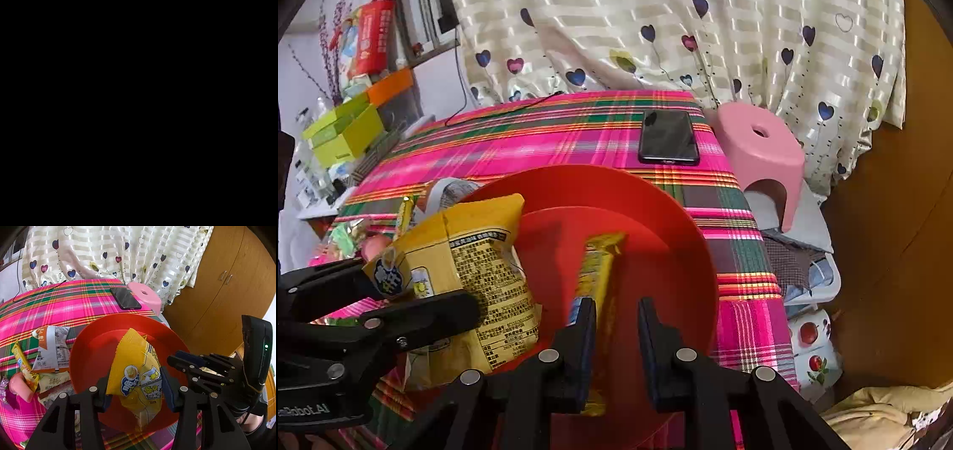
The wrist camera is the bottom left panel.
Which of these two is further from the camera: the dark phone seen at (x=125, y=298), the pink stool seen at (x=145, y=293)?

the pink stool

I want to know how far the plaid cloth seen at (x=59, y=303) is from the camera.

26.2 centimetres

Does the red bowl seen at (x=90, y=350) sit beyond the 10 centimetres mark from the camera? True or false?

true

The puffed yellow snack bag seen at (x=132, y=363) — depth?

9.0 centimetres

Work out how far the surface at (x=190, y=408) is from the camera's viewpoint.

5.3 centimetres

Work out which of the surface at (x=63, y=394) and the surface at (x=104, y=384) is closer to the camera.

the surface at (x=63, y=394)

